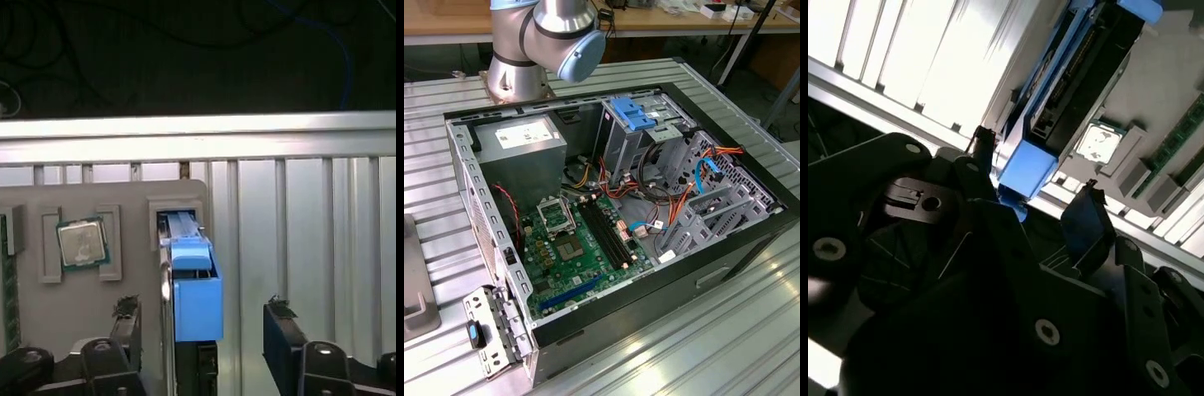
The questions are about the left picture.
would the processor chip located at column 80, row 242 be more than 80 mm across Nope.
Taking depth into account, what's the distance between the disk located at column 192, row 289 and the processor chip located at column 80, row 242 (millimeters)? 157 mm.
